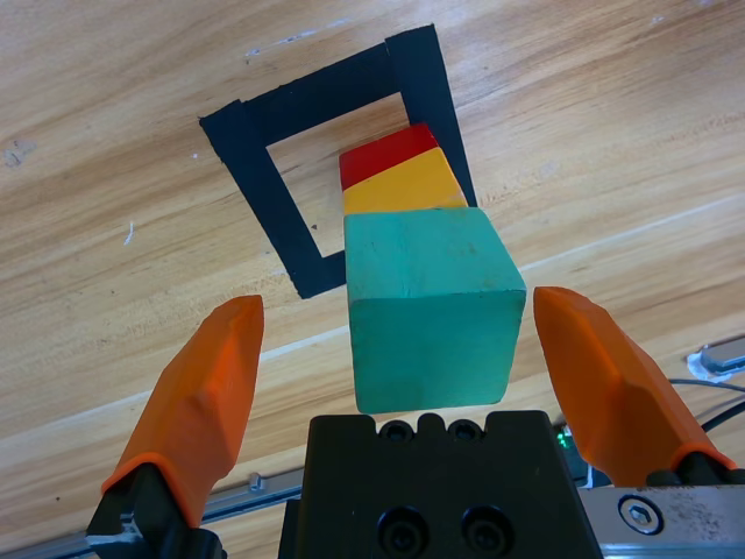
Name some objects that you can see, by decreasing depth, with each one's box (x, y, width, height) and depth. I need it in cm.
1. black tape square: [200, 26, 276, 272]; 18.5 cm
2. yellow cube: [343, 148, 124, 67]; 15.6 cm
3. green cube: [345, 207, 181, 206]; 12.0 cm

